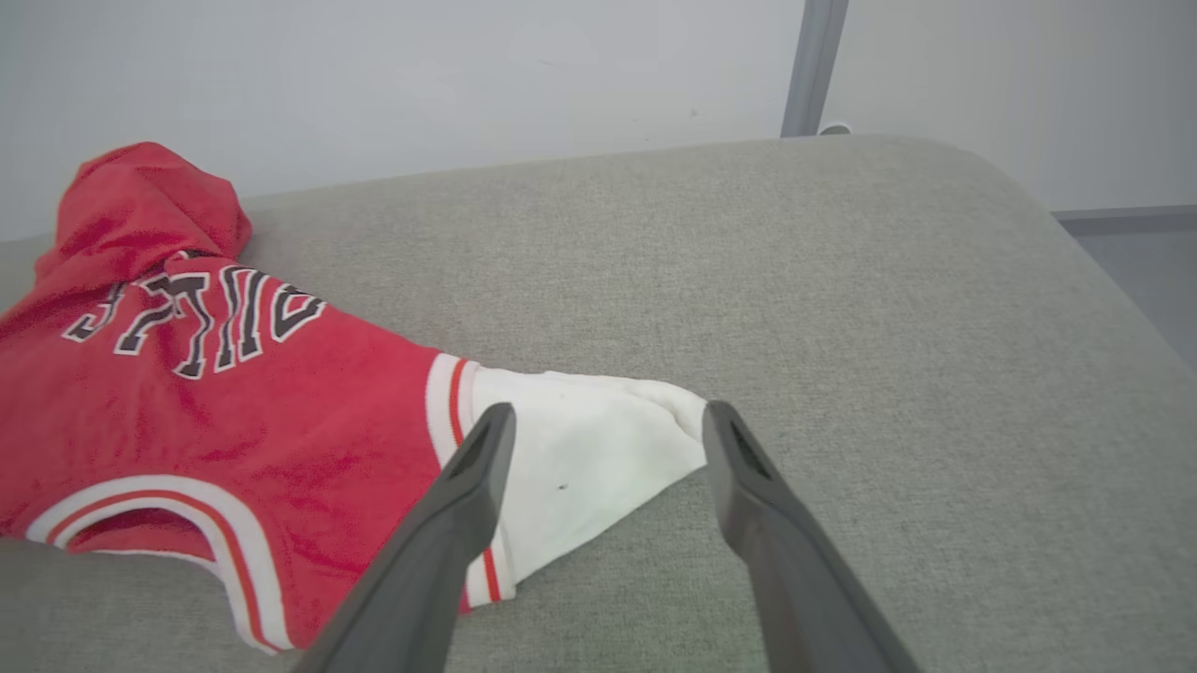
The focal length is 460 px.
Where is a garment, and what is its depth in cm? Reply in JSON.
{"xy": [235, 428], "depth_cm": 19.8}
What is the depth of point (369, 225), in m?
0.325
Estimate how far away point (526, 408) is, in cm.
18.3
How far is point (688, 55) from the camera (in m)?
0.467
